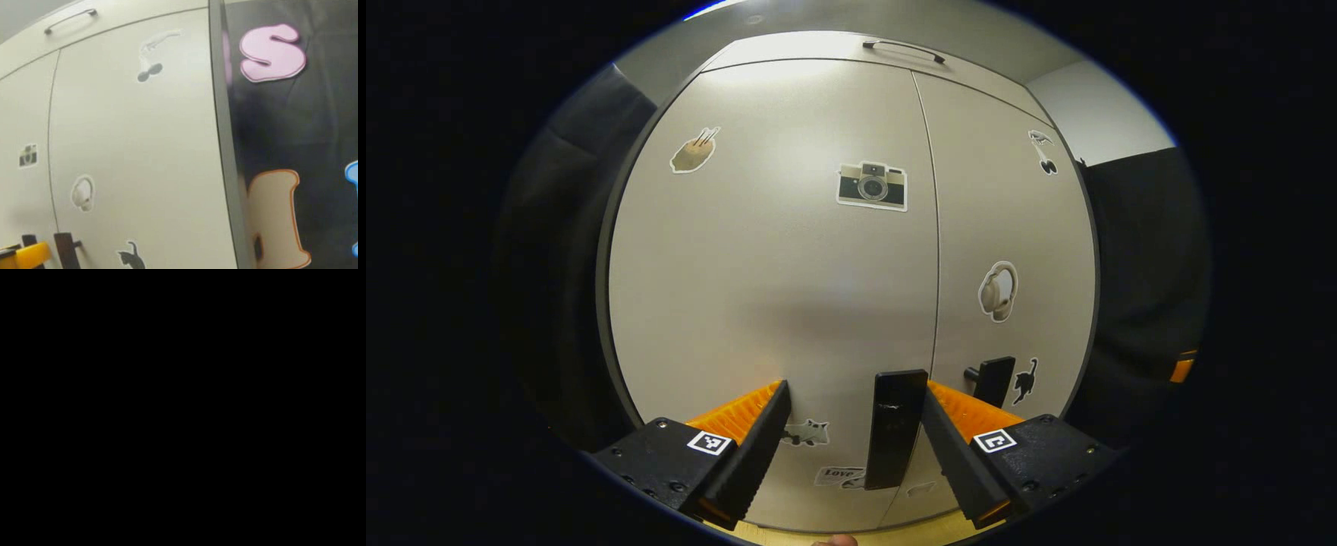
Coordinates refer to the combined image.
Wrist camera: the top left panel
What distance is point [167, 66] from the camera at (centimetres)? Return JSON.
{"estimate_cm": 36.2}
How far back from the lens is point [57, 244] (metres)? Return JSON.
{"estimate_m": 0.338}
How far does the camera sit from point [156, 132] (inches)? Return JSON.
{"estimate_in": 13.4}
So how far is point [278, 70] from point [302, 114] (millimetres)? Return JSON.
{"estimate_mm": 168}
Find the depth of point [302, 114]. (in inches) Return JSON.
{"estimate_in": 26.0}
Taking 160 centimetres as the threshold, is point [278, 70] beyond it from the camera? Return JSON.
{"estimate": false}
